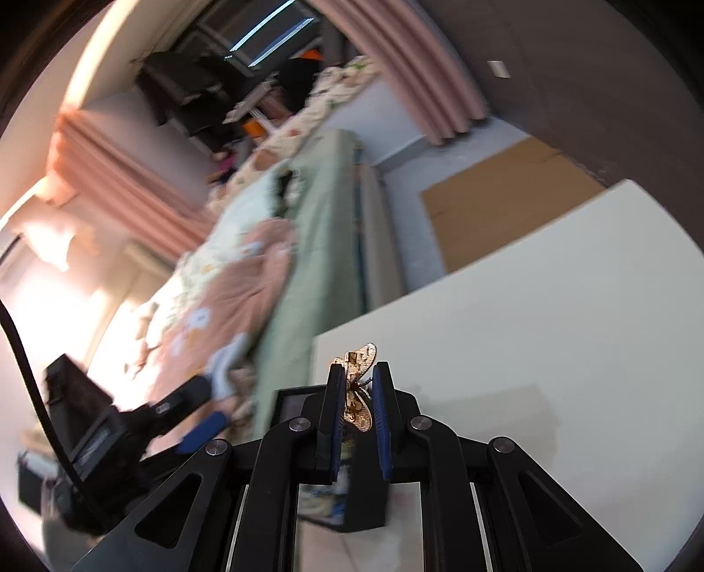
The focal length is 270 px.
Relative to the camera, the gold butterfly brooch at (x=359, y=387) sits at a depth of 12.4 centimeters.
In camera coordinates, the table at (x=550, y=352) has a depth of 16.4 centimeters.
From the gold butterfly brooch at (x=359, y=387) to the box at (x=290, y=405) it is 15.9 centimeters.
